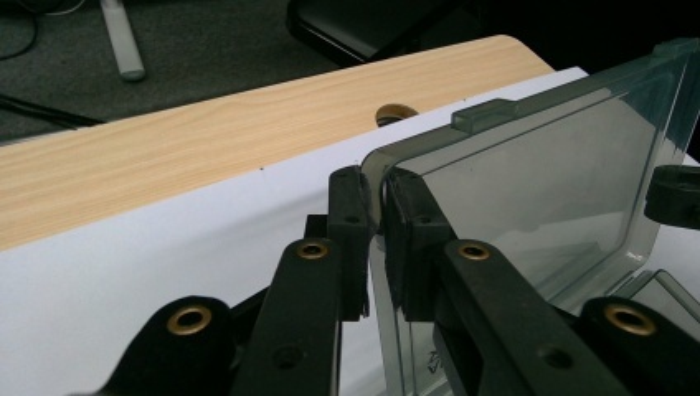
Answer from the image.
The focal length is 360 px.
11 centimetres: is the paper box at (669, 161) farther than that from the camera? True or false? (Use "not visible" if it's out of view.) not visible
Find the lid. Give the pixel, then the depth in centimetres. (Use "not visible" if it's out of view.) (537, 190), 17.0 centimetres
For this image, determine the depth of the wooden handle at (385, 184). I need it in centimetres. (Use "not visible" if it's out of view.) not visible
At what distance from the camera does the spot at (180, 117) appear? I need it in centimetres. about 29.4 centimetres
